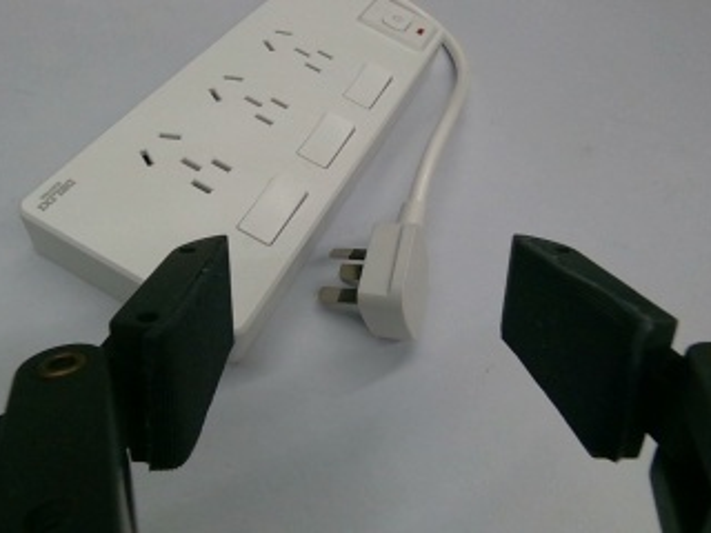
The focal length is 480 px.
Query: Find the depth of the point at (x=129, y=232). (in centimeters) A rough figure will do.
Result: about 16 cm
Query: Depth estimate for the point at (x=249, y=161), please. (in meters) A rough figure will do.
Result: about 0.19 m
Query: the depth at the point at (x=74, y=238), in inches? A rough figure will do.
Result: about 6 in
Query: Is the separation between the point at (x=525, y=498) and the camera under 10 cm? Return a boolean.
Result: false
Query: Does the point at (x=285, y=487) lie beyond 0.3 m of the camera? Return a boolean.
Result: false
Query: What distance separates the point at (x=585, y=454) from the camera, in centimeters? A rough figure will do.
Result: about 19 cm
